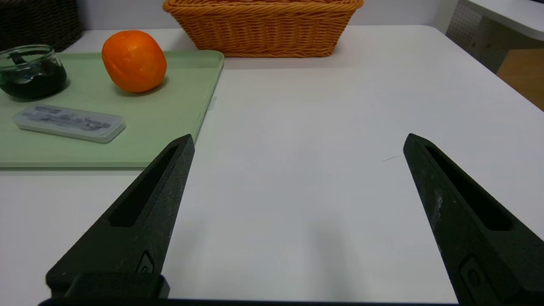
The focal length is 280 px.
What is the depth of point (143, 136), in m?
0.301
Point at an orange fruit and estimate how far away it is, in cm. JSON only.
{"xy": [134, 61], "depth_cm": 33.0}
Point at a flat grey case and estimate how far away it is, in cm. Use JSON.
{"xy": [69, 123], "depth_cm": 30.2}
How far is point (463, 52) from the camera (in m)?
0.456
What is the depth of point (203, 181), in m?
0.253
